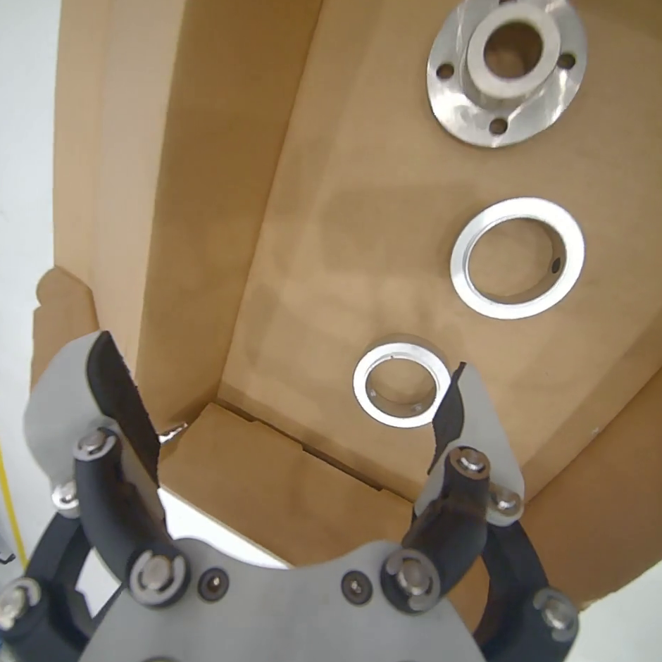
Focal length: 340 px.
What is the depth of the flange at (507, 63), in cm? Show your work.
True size ~ 5.6 cm
Endpoints: (427, 63), (585, 63)
Size in pixels = 585 - 427 = 158 px
Depth = focal length * true size / size in pixels = 340 * 5.6 / 158 = 12.1 cm
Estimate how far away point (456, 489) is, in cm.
7.4
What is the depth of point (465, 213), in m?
0.145
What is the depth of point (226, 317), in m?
0.203
